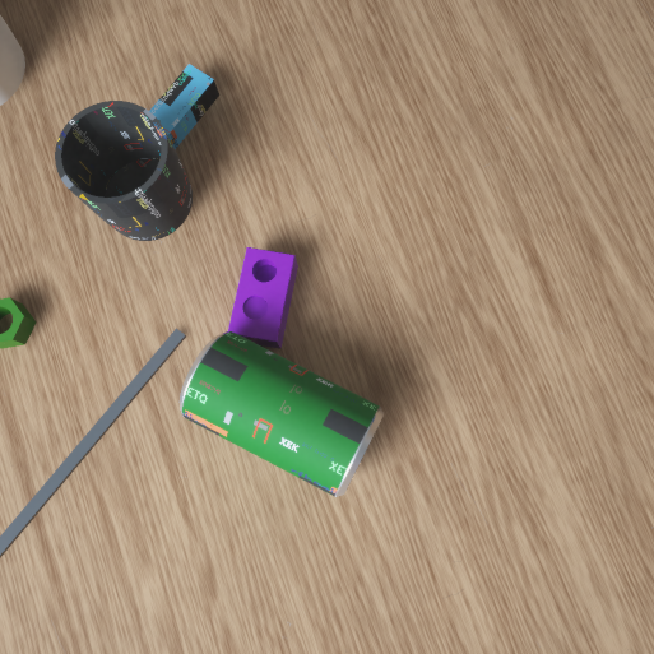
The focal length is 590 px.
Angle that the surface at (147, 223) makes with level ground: 87 degrees
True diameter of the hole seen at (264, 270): 0.018 m
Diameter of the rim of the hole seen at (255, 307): 0.018 m
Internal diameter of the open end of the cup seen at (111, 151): 0.066 m
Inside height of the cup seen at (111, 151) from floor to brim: 0.064 m
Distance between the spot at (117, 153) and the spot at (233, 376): 0.211 m
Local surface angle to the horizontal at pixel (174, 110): 0 degrees
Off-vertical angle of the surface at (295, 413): 87 degrees
